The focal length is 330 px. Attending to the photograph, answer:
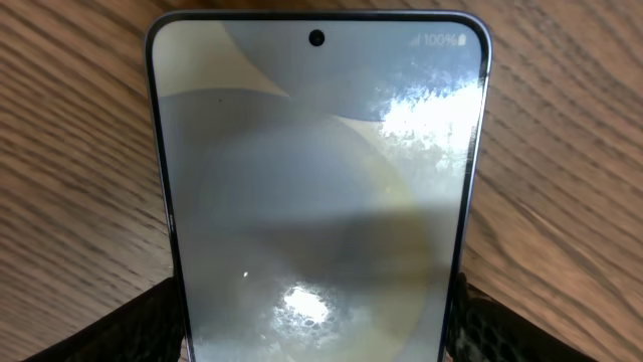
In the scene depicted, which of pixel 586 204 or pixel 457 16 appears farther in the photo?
pixel 586 204

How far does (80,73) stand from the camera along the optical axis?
0.08m

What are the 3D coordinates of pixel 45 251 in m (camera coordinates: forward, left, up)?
(0.093, 0.080, -0.020)

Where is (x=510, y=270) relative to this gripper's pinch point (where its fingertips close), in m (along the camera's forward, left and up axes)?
(0.007, -0.060, 0.006)

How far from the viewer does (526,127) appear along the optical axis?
88 mm

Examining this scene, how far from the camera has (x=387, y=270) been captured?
86 millimetres

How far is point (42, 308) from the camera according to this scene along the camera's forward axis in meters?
0.10

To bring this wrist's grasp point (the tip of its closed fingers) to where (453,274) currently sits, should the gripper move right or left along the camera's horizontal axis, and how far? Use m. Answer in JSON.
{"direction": "right", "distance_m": 0.036}

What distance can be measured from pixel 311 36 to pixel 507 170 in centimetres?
6.5

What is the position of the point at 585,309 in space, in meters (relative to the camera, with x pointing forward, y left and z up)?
(0.107, -0.087, -0.042)

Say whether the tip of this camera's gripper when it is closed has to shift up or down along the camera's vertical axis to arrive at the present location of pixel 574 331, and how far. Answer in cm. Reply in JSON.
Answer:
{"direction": "down", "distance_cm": 1.7}

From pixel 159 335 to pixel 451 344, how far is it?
0.263 ft

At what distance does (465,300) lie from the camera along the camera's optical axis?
3.41 inches

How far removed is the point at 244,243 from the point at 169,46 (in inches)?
1.91

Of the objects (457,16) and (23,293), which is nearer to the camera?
(457,16)

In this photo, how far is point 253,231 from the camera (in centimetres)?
8.2

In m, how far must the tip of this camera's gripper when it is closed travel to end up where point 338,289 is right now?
0.01

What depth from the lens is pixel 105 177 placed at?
3.42 inches

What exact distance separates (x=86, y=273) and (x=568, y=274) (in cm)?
14.9

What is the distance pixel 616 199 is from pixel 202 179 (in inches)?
4.62

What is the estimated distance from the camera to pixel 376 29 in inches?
2.73

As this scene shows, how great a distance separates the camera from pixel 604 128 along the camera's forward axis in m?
0.09

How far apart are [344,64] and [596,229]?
9.3 centimetres

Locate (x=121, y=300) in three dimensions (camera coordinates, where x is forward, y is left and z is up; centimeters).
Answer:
(10.0, 6.2, -3.6)
